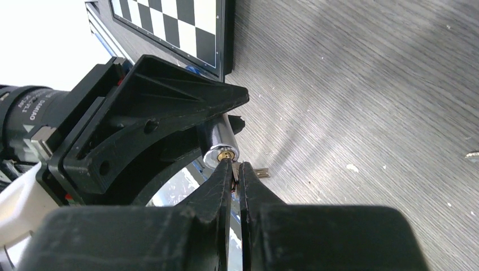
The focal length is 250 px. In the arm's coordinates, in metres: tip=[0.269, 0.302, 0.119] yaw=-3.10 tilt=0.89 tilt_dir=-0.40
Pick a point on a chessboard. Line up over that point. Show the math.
Chessboard: pixel (187, 26)
Spot straight below the gripper: (328, 113)
Error right in the image ≈ -0.176 m
Error up in the image ≈ 0.055 m
Image right, in the arm's axes = (cos(yaw), sin(yaw)) = (cos(-3.10), sin(-3.10)) = (-0.999, -0.042)
Image up, in the arm's axes = (-sin(yaw), cos(yaw)) = (0.042, -0.999)
Move = error right × image right + error up × image up = -0.176 × (-0.999, -0.042) + 0.055 × (0.042, -0.999) = (0.178, -0.048) m
New position = tip + move = (0.269, 0.302) + (0.178, -0.048) = (0.447, 0.254) m
Length of the move = √(0.178² + (-0.048)²) = 0.184 m
Already lined up (within 0.02 m)? 0.184 ≥ 0.02, so no
